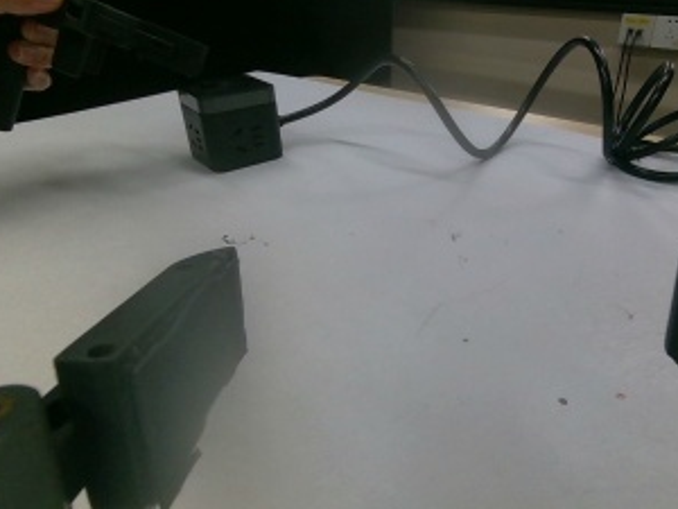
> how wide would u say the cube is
70 millimeters
